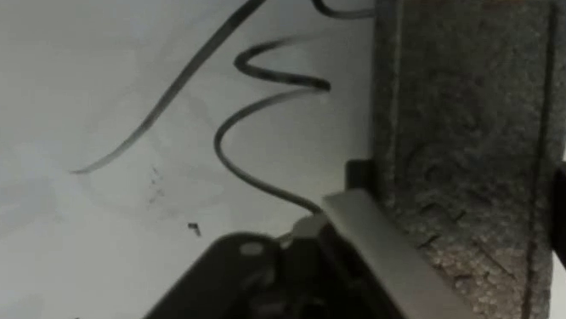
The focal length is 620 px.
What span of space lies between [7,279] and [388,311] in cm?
17.3

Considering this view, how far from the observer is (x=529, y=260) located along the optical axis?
158 millimetres

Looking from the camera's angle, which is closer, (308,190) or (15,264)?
(308,190)

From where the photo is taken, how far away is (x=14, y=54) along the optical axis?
8.02 inches

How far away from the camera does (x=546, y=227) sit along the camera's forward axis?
15.5 centimetres

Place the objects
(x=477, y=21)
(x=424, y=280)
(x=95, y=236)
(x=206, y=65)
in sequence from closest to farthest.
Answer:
(x=424, y=280)
(x=477, y=21)
(x=206, y=65)
(x=95, y=236)

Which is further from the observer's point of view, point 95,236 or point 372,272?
point 95,236

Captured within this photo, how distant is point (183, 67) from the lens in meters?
0.197

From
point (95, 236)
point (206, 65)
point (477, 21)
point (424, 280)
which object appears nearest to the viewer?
point (424, 280)

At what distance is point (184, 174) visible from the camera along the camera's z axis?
0.680ft

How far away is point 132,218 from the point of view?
214 millimetres

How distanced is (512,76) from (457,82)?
1.3 centimetres

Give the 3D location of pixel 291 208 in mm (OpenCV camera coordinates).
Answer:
(3, 16, 204)

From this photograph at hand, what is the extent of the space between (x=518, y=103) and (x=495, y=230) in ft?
0.109

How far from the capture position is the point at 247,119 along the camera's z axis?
19.9cm

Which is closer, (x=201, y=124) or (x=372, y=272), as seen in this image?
(x=372, y=272)

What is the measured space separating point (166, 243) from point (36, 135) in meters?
0.054

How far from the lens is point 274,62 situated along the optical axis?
0.630ft

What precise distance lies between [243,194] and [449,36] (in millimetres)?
90

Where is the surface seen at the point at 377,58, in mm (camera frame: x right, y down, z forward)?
(23, -25, 150)

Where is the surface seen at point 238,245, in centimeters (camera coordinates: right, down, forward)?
(-0.8, 1.5, 11.6)

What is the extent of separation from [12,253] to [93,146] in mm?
48

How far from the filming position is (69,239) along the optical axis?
0.719ft
